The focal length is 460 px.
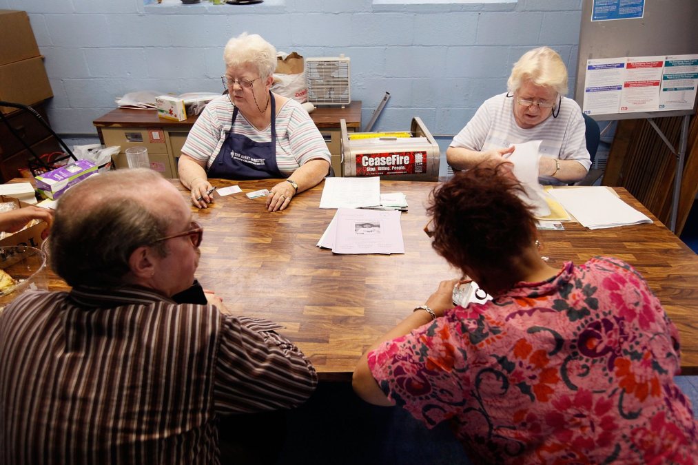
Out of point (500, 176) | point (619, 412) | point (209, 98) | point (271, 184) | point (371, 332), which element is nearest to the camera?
point (619, 412)

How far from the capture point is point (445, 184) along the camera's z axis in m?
0.95

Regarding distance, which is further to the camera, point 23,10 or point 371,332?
point 23,10

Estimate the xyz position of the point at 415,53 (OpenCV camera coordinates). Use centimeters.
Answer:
(47, -127, 325)

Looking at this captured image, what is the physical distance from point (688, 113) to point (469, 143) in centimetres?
149

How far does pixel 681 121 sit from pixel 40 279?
3434 millimetres

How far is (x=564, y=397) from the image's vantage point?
2.63ft

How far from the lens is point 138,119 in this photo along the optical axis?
120 inches

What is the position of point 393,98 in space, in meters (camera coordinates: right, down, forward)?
(0.33, -1.00, 3.42)

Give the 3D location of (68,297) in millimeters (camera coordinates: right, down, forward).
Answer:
(-555, 128, 909)

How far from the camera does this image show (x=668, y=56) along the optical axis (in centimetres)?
263

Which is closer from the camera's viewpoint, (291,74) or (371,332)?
(371,332)

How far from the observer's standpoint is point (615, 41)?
2.62 metres

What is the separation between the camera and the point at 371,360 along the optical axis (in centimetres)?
99

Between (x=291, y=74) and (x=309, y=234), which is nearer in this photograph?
(x=309, y=234)

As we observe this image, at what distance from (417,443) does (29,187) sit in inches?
71.1

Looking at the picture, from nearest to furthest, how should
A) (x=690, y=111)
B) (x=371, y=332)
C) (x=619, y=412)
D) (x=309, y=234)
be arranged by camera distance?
(x=619, y=412) → (x=371, y=332) → (x=309, y=234) → (x=690, y=111)

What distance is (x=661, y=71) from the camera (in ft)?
8.74

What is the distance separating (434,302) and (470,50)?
259 cm

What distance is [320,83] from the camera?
3230 mm

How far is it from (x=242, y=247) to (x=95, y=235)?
2.47 ft

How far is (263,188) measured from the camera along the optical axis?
206cm

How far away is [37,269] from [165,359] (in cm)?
91
